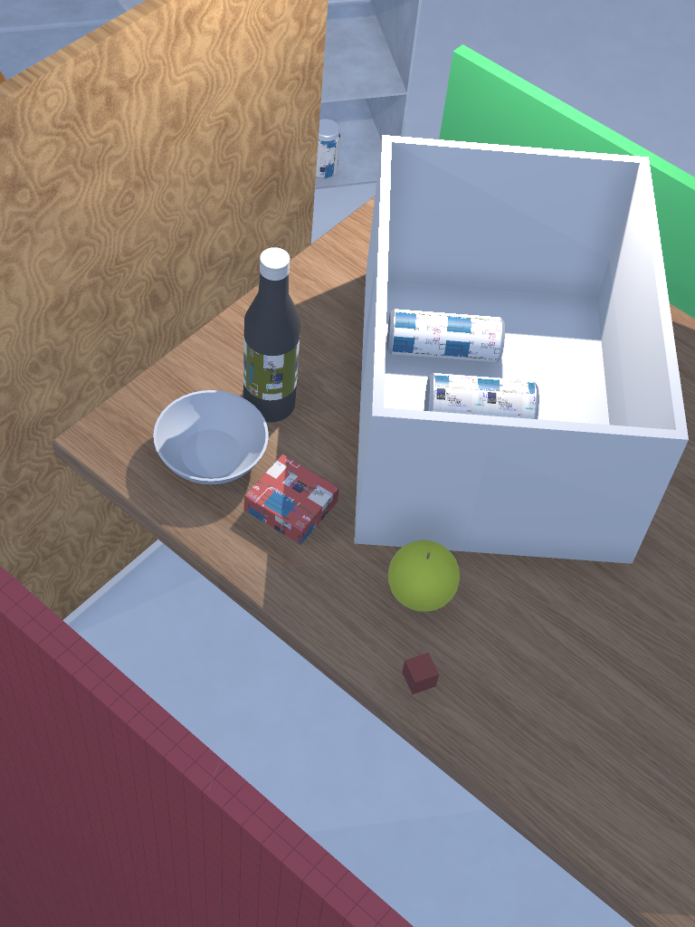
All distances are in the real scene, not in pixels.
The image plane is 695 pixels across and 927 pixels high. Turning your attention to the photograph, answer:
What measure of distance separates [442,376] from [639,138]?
178.0 centimetres

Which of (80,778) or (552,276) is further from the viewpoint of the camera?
(552,276)

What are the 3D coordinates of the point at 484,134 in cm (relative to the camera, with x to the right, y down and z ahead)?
(18.1, -43.5, 177.1)

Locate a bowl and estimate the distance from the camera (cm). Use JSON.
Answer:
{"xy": [211, 436], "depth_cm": 149.8}

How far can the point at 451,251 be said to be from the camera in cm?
161.8

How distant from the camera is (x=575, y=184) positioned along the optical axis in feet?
5.005

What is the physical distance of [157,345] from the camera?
6.384 feet

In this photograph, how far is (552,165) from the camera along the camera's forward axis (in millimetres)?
1505

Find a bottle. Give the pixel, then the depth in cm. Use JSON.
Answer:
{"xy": [271, 340], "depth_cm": 140.9}

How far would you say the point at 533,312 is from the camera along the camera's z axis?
1647mm

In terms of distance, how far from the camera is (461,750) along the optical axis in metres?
1.300

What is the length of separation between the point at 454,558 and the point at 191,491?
300 mm

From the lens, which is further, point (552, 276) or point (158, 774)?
point (552, 276)

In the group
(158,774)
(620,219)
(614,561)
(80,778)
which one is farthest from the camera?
(620,219)

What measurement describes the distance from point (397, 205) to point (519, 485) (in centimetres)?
41.0

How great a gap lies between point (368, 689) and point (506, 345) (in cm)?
49.2

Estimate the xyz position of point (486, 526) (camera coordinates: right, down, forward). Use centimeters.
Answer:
(14.5, 6.5, 139.6)

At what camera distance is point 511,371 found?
1.588m

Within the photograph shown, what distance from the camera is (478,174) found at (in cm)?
152.0
